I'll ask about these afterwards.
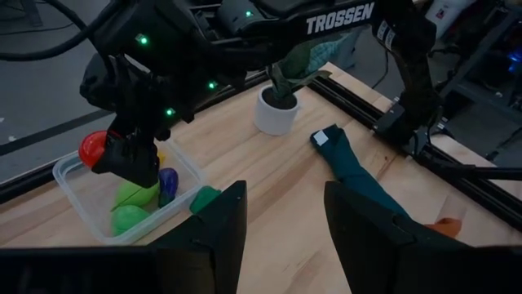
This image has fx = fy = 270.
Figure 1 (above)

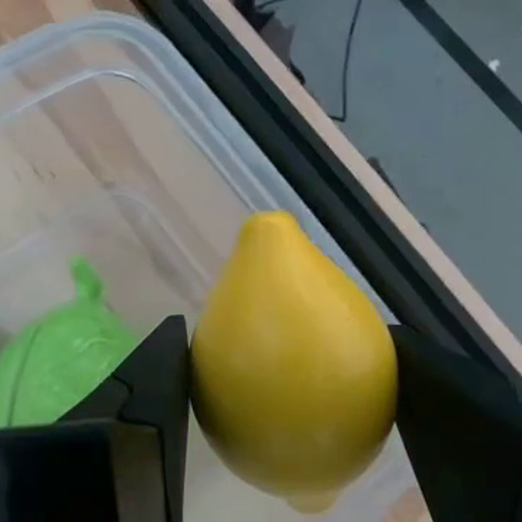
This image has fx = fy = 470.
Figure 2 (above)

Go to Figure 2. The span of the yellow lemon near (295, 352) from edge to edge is 1.8 inches.
